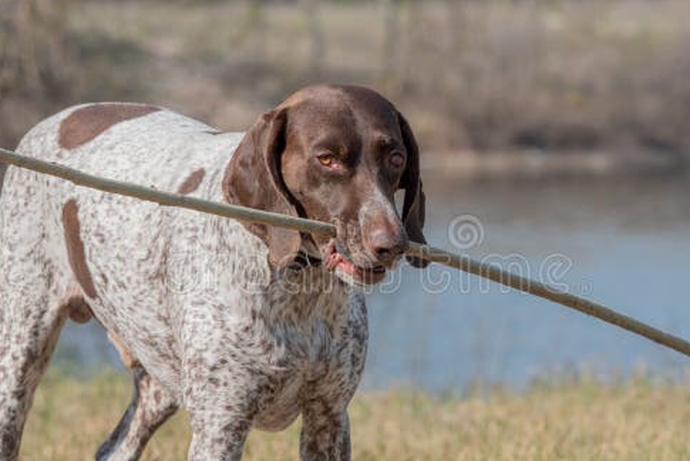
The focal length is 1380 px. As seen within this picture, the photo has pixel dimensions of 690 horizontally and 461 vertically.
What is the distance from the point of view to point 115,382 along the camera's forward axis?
312 inches

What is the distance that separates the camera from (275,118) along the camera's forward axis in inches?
132

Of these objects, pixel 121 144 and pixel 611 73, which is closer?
pixel 121 144

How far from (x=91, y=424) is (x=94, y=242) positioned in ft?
8.50

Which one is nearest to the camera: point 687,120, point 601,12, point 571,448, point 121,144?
point 121,144

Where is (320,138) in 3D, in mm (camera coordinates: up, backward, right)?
(215, -3244, -56)

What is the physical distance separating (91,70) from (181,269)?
968cm

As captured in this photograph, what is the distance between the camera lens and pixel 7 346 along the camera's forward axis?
435 cm

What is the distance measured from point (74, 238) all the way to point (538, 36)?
2618 centimetres

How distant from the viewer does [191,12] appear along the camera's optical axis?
14.4 meters

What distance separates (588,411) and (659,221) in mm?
14500

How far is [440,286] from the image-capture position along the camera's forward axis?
15276 millimetres

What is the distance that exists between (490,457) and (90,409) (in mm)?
2267

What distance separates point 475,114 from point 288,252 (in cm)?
2459

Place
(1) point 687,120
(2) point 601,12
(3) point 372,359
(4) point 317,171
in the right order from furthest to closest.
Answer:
(1) point 687,120 → (2) point 601,12 → (3) point 372,359 → (4) point 317,171

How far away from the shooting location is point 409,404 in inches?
291

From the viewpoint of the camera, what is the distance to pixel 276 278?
346cm

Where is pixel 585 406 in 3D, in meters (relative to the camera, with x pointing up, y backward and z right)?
(-0.91, -7.10, 1.24)

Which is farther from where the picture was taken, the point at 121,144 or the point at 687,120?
the point at 687,120

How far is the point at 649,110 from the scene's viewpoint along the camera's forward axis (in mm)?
30946

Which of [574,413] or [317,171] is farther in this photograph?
[574,413]

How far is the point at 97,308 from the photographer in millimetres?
4175

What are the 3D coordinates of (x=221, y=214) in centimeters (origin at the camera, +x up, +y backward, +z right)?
(4, -321, -29)
